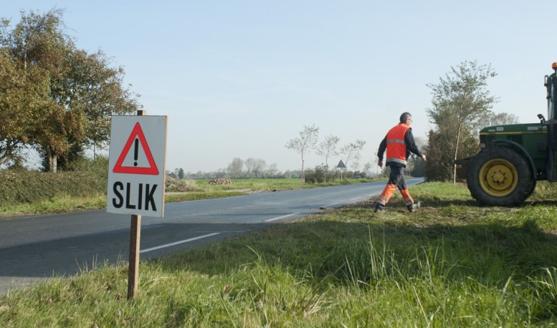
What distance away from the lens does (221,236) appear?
824cm

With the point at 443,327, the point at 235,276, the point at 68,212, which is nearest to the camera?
the point at 443,327

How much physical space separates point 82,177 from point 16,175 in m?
3.70

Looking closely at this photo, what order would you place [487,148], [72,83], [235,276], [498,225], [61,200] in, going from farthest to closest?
[72,83]
[61,200]
[487,148]
[498,225]
[235,276]

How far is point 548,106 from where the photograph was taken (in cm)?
1160

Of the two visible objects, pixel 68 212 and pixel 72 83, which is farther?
pixel 72 83

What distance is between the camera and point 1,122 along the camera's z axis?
15.1 meters

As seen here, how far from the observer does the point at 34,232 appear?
9319mm

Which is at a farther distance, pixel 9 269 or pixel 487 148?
pixel 487 148

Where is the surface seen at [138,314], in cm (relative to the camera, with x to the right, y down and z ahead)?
(-108, 116, 356)

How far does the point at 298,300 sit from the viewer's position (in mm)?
3755

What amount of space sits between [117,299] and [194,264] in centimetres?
129

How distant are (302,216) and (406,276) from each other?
22.7 feet

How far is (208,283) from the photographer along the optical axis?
14.1ft

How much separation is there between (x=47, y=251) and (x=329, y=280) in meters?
4.81

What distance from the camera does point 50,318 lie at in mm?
3428

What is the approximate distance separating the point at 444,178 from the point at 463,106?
184 inches

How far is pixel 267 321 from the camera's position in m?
3.36

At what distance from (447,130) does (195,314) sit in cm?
2770

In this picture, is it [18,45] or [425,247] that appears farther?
[18,45]

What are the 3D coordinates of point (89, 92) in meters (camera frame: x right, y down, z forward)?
(-10.18, -3.84, 24.82)

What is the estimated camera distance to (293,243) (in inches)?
245

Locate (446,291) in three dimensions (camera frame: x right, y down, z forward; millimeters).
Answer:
(1340, 1023, 3726)
